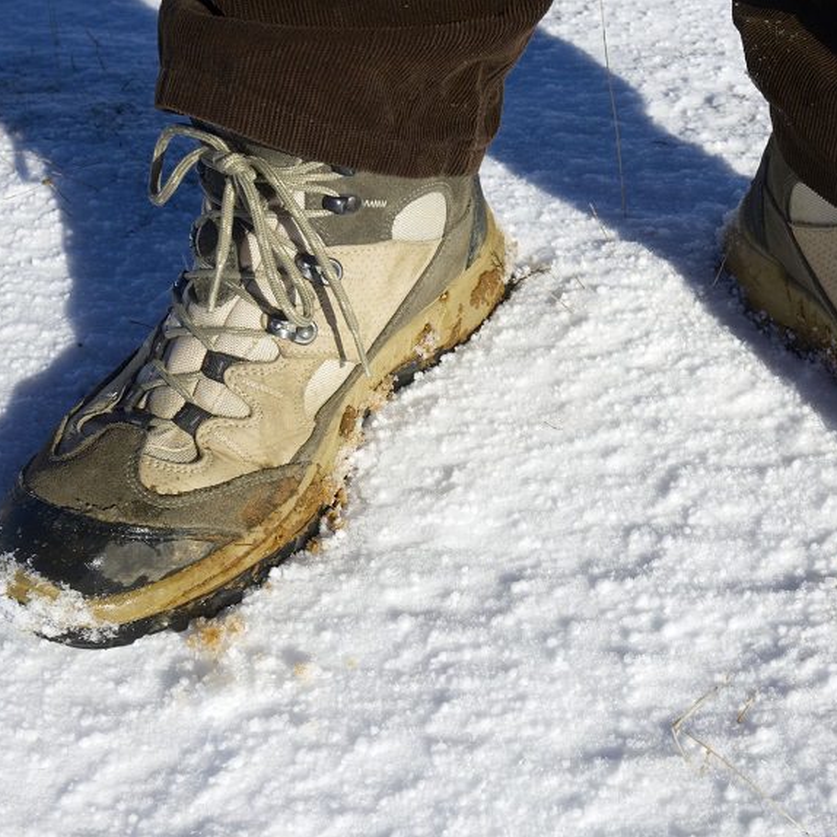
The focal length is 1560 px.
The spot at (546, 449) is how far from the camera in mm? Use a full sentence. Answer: From the viewpoint of this photo, the spot at (546, 449) is 760 millimetres away.
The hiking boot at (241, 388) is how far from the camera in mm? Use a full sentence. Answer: From the viewpoint of this photo, the hiking boot at (241, 388) is 694 millimetres away.
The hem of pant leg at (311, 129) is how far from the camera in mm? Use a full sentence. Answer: From the viewpoint of this photo, the hem of pant leg at (311, 129) is 636 millimetres away.
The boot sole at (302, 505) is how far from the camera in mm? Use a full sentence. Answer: From the viewpoint of this photo, the boot sole at (302, 505) is 708 millimetres away.
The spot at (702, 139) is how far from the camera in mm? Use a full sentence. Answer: From the viewpoint of this photo, the spot at (702, 139) is 996 millimetres away.
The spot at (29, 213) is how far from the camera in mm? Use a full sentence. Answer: From the viewpoint of this photo, the spot at (29, 213) is 892 millimetres away.
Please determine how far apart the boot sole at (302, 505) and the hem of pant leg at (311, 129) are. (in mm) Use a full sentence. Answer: The segment joining the boot sole at (302, 505) and the hem of pant leg at (311, 129) has a length of 175 millimetres.
